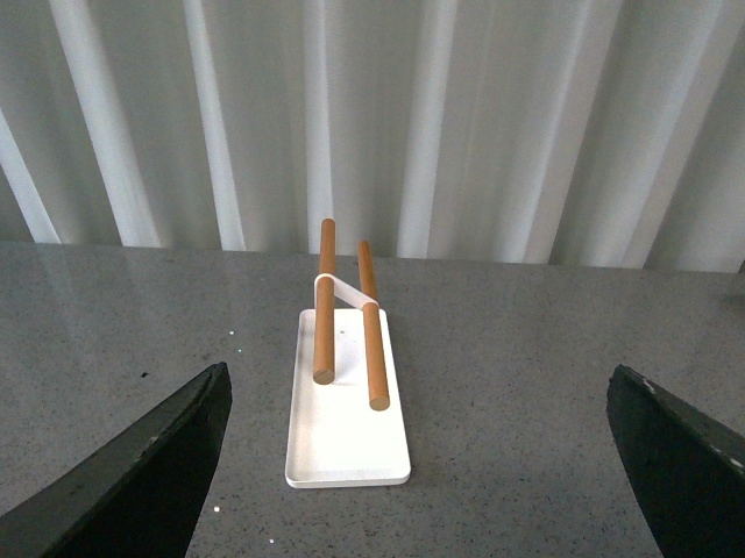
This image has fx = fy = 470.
**Do I correct left or right to get aligned with the white tray at pixel 342,442?**
left

**how far till the fingertips are even with the white tray at pixel 342,442**
0.215 m

